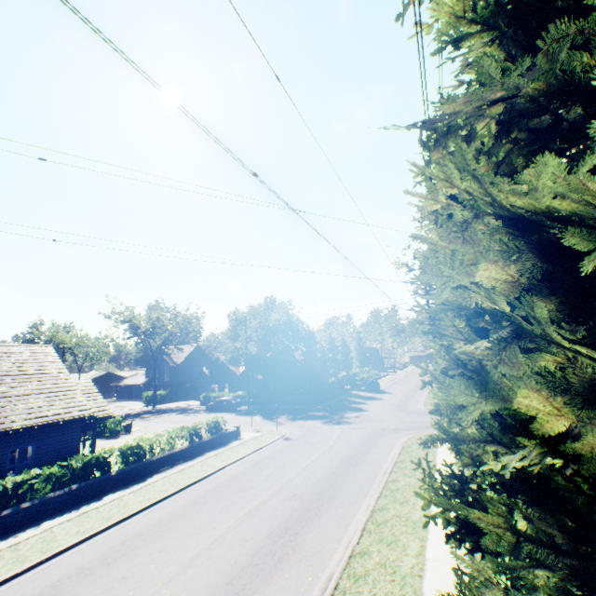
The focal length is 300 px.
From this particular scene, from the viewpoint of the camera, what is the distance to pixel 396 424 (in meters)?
24.1

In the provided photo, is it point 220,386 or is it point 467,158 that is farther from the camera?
point 220,386

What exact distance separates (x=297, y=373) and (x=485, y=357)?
48398 millimetres

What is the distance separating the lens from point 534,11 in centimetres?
174

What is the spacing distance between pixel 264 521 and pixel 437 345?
8.94 metres

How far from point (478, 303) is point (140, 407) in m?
57.6

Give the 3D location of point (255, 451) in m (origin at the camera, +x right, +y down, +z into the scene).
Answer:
(-2.77, 10.03, 19.52)

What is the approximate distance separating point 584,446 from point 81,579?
12.5 m

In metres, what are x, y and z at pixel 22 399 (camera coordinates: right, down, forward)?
(-14.20, 5.26, 15.38)

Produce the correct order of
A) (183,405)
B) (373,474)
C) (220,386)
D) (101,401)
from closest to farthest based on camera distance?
1. (373,474)
2. (101,401)
3. (183,405)
4. (220,386)

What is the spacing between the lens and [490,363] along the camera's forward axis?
218 cm

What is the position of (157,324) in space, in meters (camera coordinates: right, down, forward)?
(-26.79, 5.07, 56.97)

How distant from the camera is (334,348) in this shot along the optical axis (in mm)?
48594

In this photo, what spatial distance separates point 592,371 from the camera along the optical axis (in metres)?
1.21

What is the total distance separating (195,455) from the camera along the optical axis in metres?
19.2

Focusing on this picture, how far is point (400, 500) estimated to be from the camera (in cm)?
1131

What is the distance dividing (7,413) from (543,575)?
66.2 ft

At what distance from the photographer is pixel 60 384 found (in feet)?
57.7

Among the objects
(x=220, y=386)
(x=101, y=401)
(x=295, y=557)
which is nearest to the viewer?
(x=295, y=557)

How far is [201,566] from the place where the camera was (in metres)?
8.53

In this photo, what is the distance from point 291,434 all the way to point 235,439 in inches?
172

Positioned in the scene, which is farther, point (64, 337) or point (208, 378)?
point (64, 337)

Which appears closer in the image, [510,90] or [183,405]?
[510,90]
